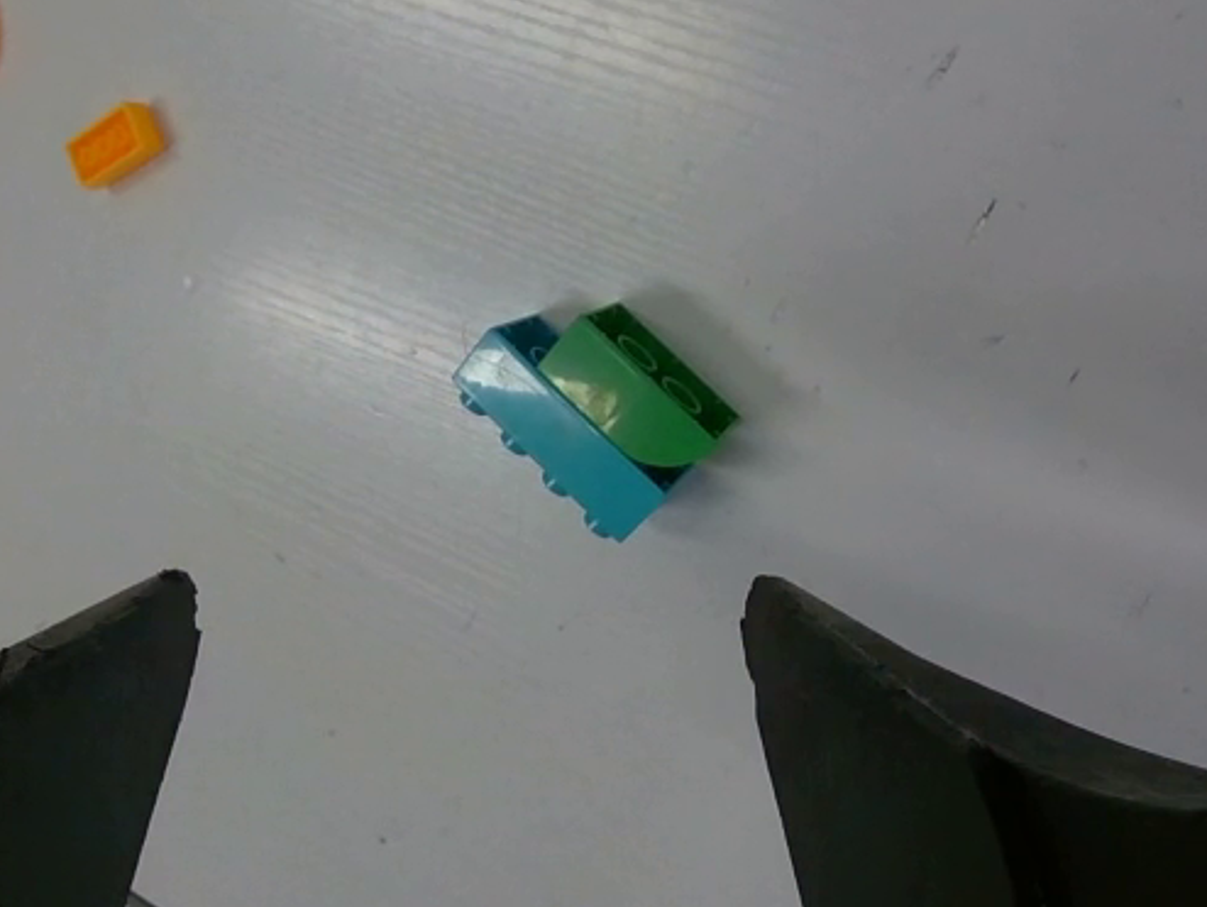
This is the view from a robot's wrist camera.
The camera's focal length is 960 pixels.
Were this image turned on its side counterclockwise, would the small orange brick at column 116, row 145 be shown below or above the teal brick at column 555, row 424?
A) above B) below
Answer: B
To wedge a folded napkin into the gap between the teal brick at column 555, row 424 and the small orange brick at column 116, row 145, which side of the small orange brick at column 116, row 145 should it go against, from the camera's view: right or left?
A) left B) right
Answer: B
